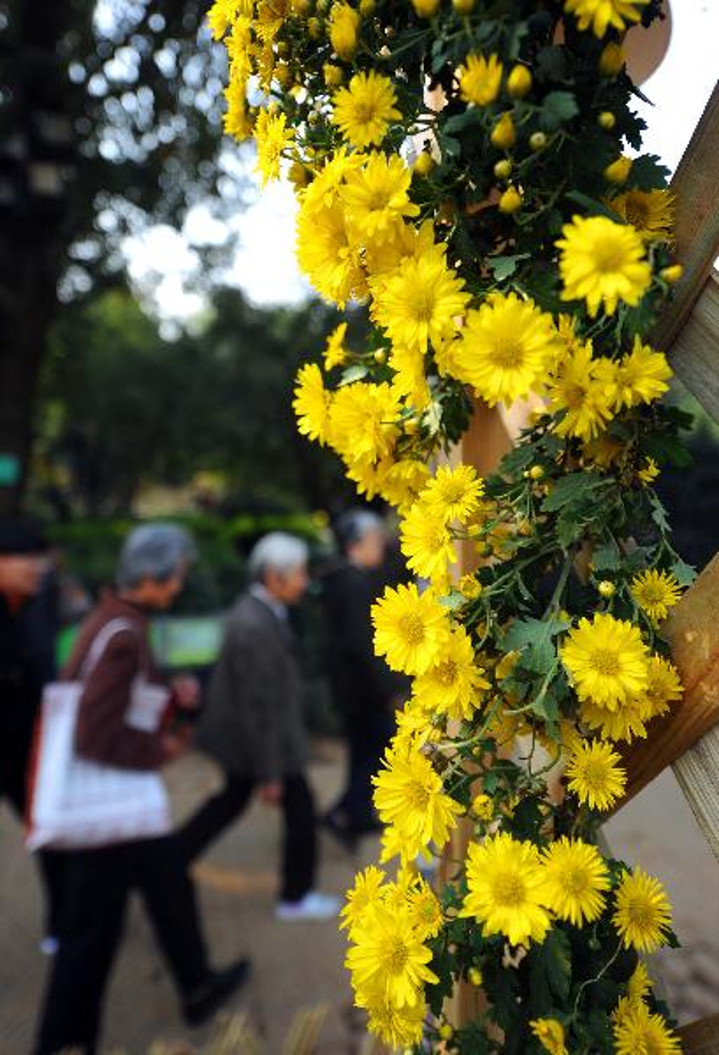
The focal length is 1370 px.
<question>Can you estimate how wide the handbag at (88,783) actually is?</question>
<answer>1.3 feet.</answer>
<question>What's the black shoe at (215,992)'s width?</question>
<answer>0.3 feet.</answer>
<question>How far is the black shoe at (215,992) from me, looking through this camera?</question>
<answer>15.0 feet.</answer>
